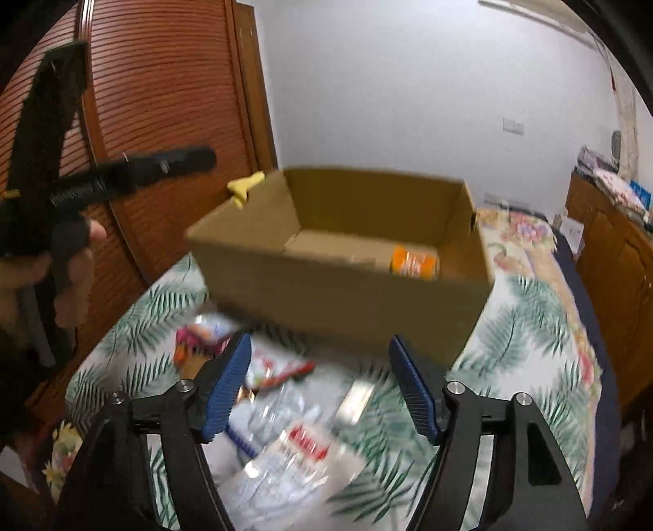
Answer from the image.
(1) Quick one: depth of point (530, 320)?
Solution: 250mm
(2) What is the direct line distance between the floral bedspread located at (526, 237) and the orange packet located at (412, 263)?
Solution: 949mm
(3) Is the orange packet located at (412, 263) farther from the camera than the open cardboard box located at (343, 294), or is it the other way around?
Solution: the orange packet
(4) How much distance lies between point (290, 82) and the open cardboard box located at (343, 294), point to point?
Solution: 2166mm
(5) Compare the depth of point (531, 250) and point (290, 82); which is closer to the camera?
Solution: point (531, 250)
(6) What depth would a depth sensor at the camera report for the floral bedspread located at (526, 237)?
Solution: 844mm
(7) In three-dimensional space, how far apart are point (213, 337) and point (458, 270)?
Solution: 288mm
